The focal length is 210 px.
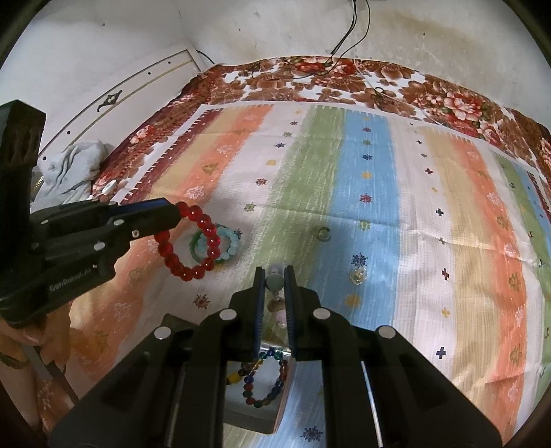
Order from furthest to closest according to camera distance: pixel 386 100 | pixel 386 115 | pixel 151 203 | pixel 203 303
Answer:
pixel 386 100, pixel 386 115, pixel 203 303, pixel 151 203

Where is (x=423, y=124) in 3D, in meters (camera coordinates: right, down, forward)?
(0.442, -0.295, 0.467)

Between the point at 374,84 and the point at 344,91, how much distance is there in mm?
146

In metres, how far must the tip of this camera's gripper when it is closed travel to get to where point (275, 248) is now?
0.173

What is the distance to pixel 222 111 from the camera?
63.4cm

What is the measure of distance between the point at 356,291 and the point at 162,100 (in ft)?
3.667

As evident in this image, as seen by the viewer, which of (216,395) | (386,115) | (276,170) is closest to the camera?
(216,395)

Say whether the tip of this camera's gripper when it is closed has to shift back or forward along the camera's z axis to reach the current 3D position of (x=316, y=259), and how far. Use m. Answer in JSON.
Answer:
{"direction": "forward", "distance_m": 0.155}

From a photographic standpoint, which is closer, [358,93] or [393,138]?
[393,138]

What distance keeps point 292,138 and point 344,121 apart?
0.511 feet

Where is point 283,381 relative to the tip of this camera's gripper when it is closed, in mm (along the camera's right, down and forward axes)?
(8, 142, 60)

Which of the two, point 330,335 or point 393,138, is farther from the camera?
point 393,138

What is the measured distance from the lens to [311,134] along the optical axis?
0.467 meters

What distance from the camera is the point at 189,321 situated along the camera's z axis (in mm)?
246

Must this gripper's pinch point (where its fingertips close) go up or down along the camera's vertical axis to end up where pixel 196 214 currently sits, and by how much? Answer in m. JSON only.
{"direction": "up", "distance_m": 0.043}

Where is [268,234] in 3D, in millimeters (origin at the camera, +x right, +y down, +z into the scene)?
(-11, 17, 320)

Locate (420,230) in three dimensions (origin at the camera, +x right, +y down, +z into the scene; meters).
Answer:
(0.229, 0.012, 0.277)

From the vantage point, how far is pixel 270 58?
82.6 centimetres

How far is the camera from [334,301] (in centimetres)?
24.5

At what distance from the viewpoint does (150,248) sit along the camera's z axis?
1.067 ft

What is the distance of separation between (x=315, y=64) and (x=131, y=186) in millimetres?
873

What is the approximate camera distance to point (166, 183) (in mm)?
441

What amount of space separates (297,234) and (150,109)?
95.8 cm

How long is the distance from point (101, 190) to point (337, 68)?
0.992 m

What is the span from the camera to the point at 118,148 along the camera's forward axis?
2.059ft

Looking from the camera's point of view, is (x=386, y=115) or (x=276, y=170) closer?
(x=276, y=170)

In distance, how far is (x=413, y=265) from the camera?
249mm
